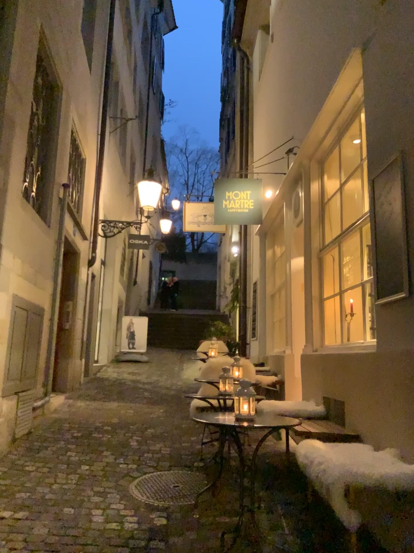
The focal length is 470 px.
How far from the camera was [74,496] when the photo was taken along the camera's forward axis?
326 centimetres

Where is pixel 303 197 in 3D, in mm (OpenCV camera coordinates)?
(1015, -837, 4957)

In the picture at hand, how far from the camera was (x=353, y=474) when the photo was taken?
2213 millimetres

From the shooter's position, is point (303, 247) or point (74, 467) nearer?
point (74, 467)

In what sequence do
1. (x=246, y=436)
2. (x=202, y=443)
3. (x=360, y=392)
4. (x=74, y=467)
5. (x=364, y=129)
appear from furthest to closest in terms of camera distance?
(x=202, y=443) > (x=246, y=436) > (x=74, y=467) > (x=360, y=392) > (x=364, y=129)

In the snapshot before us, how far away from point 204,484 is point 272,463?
70 cm

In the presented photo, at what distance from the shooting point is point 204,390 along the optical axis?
4675mm

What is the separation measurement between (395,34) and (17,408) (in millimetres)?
4125

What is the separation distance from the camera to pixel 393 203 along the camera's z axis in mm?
2594

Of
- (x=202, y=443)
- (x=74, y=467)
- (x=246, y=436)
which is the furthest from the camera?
(x=202, y=443)

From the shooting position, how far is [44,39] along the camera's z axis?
14.9 feet

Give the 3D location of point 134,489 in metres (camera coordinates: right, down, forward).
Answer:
(-0.54, 1.57, 3.48)

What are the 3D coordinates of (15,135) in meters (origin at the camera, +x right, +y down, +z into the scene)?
(-1.53, -1.13, 3.74)

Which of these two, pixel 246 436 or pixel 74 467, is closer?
pixel 74 467

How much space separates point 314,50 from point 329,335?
2.53 m

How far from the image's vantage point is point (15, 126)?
12.2ft

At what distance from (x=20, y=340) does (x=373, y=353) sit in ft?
10.1

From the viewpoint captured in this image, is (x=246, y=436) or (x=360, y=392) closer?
(x=360, y=392)

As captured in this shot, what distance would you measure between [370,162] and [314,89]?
188 centimetres

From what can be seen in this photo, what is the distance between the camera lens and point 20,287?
4149 mm

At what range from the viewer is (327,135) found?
4.22 m

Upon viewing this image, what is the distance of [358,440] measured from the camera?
9.66 feet

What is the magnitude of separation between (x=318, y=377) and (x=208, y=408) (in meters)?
1.12
